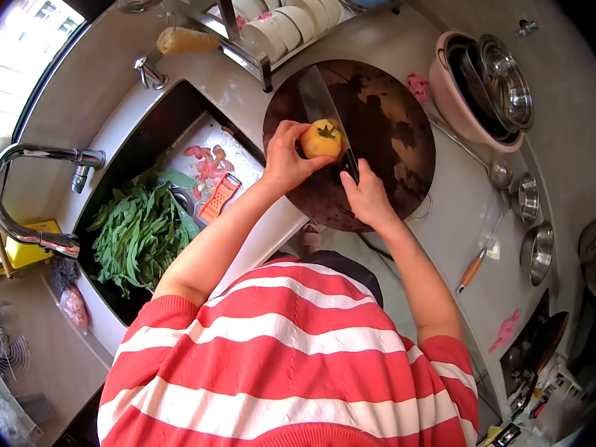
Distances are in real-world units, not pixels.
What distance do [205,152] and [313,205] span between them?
1.412ft

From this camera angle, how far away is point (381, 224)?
0.321m

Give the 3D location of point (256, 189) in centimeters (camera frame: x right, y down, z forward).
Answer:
(-6.1, -5.2, 33.6)

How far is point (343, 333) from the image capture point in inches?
8.65

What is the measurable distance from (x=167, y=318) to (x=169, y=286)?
0.229 ft

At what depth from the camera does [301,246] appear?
1230mm

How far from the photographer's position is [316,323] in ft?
0.794

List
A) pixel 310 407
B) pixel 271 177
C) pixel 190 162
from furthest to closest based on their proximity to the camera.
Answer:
pixel 190 162 → pixel 271 177 → pixel 310 407

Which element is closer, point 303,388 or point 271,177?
point 303,388

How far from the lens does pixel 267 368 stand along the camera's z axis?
156 millimetres

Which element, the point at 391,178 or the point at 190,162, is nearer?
the point at 391,178

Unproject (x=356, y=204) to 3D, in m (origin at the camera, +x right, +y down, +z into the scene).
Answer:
(0.088, -0.029, 0.336)

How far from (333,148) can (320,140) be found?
0.024 metres

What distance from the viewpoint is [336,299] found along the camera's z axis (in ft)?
0.997

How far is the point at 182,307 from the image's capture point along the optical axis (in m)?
0.226

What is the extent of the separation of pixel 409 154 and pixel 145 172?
76.5 centimetres

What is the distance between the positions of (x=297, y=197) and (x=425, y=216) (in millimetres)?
308

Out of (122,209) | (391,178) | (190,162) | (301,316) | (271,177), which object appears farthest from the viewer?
(190,162)

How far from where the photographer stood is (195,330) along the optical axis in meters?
0.200

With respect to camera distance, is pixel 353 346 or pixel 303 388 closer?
pixel 303 388

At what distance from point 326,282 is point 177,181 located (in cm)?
57.6

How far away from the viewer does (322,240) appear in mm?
1272

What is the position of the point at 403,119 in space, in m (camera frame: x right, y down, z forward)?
(0.227, -0.224, 0.418)
